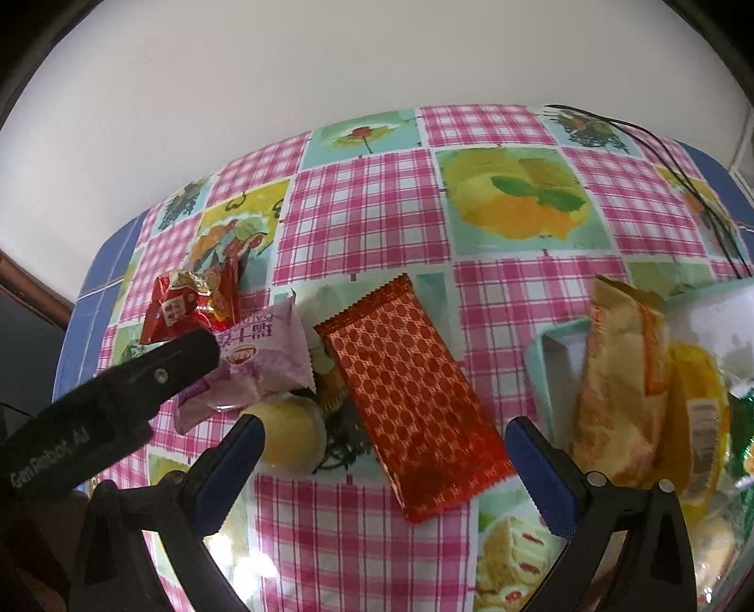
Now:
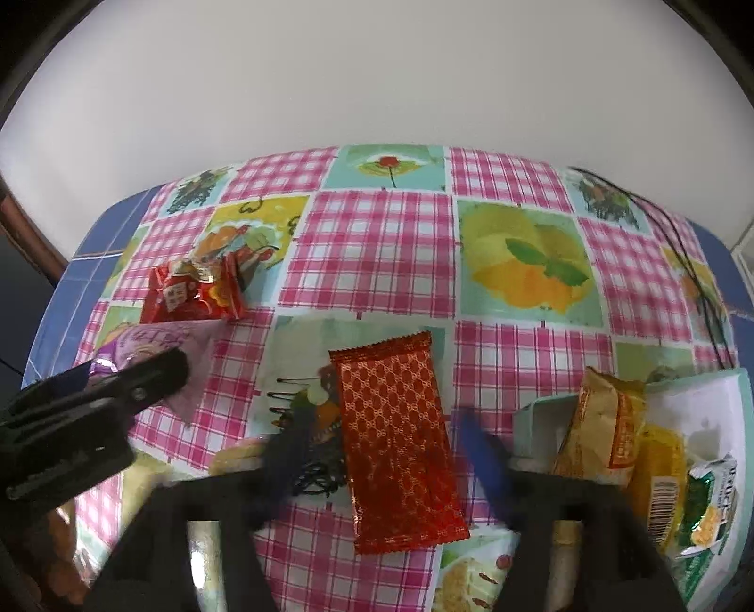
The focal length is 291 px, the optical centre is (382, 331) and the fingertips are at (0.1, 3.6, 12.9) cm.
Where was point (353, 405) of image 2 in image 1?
[353, 369]
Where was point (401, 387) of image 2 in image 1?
[395, 334]
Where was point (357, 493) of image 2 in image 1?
[384, 458]
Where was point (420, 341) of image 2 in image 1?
[400, 286]
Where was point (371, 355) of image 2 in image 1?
[355, 315]
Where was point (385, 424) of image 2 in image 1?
[391, 376]
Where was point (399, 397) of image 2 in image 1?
[397, 345]
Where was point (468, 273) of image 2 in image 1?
[458, 215]
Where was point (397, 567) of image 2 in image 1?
[431, 538]
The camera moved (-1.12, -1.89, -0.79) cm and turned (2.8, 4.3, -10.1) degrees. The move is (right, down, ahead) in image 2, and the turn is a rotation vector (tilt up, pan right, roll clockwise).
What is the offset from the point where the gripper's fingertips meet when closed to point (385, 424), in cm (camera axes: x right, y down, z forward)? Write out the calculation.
Same point in image 1: (391, 376)
Lens distortion: too large to triangulate
Depth by eye ~ 14.8 cm
Right of the camera ~ 0.2 cm
Down from the camera ~ 4.9 cm
From the fingertips = (right, down, depth) - fingertips = (0.2, 4.9, 14.8) - (0.1, 3.6, 12.9) = (0.1, 1.3, 1.9) cm
Between the fingers? no
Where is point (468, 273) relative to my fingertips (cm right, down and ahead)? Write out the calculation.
Same point in image 1: (458, 215)
Lens distortion: too large to triangulate
Depth by eye ~ 19.2 cm
Right of the camera ~ 6.0 cm
Down from the camera ~ -4.0 cm
From the fingertips = (right, down, depth) - fingertips = (6.0, -4.0, 19.2) - (0.1, 3.6, 12.9) = (5.9, -7.6, 6.3) cm
Between the fingers? no
